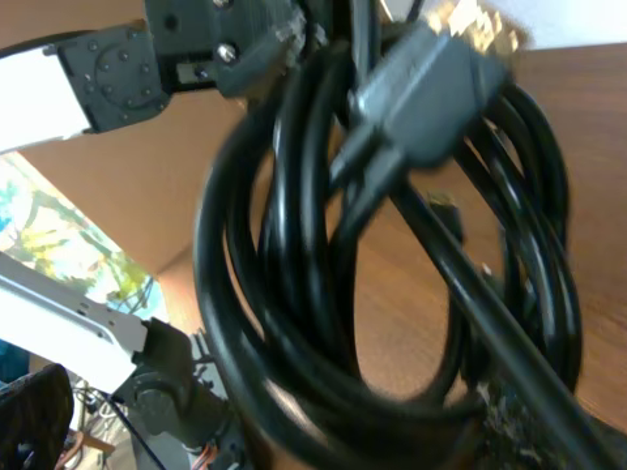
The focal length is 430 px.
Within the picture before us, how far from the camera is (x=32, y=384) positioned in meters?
0.076

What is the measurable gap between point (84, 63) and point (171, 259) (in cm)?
75.8

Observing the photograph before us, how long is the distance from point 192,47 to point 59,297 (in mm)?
294

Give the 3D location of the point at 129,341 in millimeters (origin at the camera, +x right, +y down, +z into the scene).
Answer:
(-179, 104, 400)

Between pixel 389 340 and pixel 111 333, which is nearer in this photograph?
pixel 111 333

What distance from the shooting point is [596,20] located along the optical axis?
651 mm

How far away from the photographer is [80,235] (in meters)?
2.323

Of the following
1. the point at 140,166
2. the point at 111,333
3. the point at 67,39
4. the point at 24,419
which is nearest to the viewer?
the point at 24,419

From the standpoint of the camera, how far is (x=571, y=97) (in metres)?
0.611

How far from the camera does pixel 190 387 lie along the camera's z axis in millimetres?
439

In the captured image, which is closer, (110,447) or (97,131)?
(97,131)

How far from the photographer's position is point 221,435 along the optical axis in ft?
1.523

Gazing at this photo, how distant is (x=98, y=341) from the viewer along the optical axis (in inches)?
14.84

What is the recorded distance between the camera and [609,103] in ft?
1.846

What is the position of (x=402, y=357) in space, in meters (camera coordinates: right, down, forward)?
(0.093, 0.128, 0.453)

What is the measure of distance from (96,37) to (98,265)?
2.479m

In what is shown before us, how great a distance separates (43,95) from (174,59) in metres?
0.120
